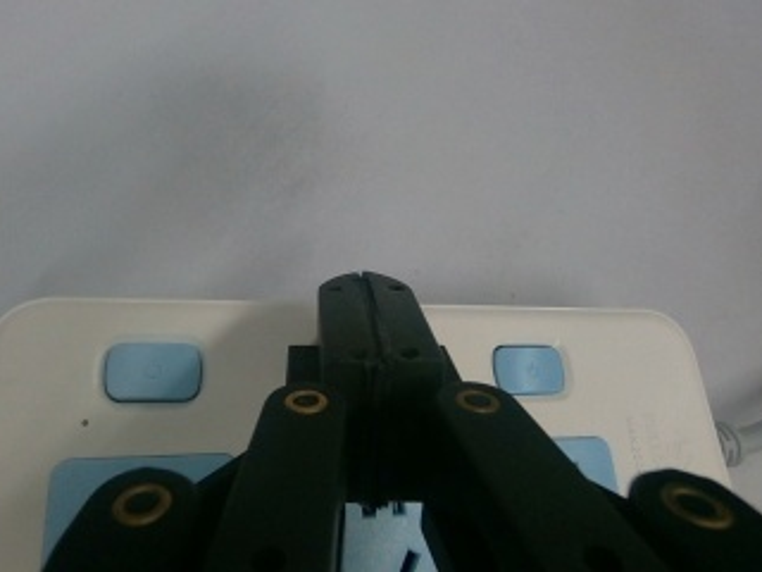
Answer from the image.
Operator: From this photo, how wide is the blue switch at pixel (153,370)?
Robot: 1.2 cm
